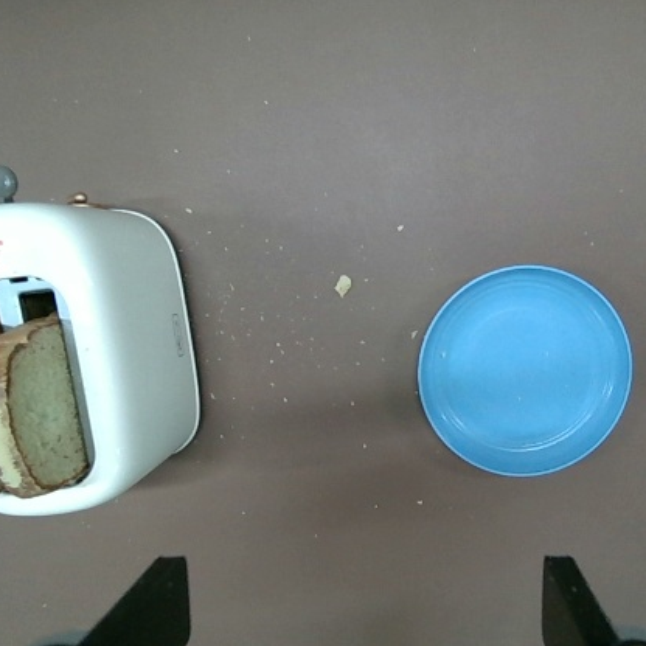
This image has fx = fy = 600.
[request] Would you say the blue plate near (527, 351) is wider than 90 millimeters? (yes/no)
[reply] yes
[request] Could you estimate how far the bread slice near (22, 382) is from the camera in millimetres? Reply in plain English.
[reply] Looks like 363 millimeters.
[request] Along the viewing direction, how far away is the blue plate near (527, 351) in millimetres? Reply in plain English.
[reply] About 569 millimeters from the camera.
